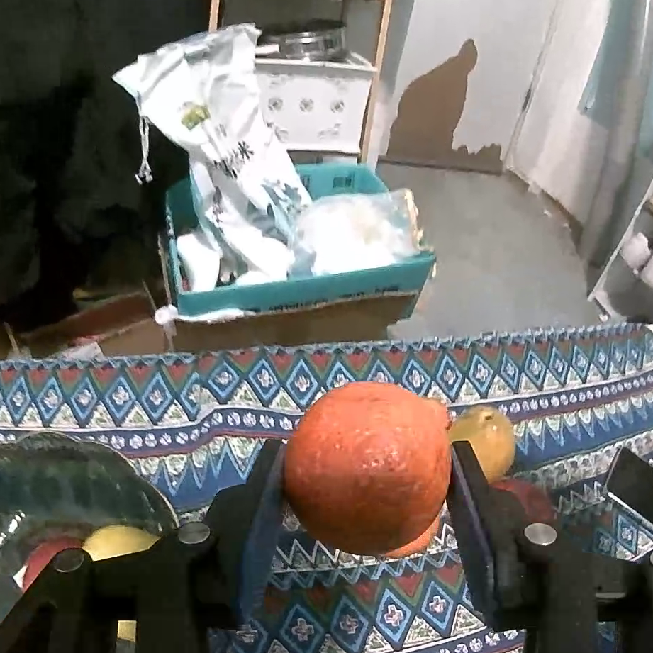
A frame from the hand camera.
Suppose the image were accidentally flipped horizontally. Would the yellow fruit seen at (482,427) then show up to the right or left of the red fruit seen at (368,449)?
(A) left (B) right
A
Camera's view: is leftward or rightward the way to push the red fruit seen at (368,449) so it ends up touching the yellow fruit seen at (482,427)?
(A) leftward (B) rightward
B
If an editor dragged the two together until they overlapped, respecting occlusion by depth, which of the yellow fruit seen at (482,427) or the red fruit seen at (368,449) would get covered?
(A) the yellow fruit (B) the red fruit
A
